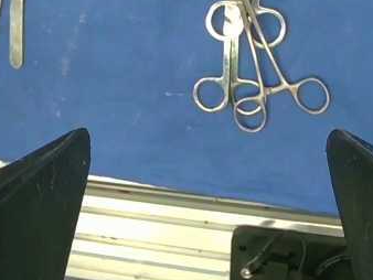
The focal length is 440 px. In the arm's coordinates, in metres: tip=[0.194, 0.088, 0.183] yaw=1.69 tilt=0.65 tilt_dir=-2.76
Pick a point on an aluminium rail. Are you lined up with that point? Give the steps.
Aluminium rail: pixel (138, 227)
Where the gripper would land if it went straight down: (256, 51)
Error right in the image: about -0.100 m
Error up in the image: about -0.162 m
Image right, in the arm's axes = (cos(yaw), sin(yaw)) = (cos(1.69), sin(1.69)) = (-0.119, 0.993)
Image up, in the arm's axes = (-sin(yaw), cos(yaw)) = (-0.993, -0.119)
Move = error right * image right + error up * image up = -0.100 * (-0.119, 0.993) + (-0.162) * (-0.993, -0.119) = (0.173, -0.080) m
New position = tip + move = (0.194, 0.088) + (0.173, -0.080) = (0.367, 0.008) m
Distance to move = sqrt(0.173^2 + (-0.080)^2) = 0.191 m
Lined up (within 0.02 m)? 0.191 >= 0.02, so no
